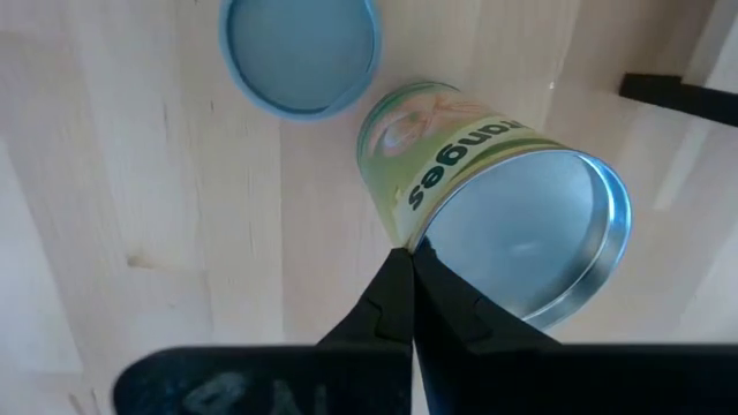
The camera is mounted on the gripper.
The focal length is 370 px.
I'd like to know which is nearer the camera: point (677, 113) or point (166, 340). point (677, 113)
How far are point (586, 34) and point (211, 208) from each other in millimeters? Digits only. 218
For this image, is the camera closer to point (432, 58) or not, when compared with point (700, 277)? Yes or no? Yes
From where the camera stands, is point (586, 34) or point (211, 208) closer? point (586, 34)
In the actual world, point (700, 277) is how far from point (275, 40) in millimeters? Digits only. 302
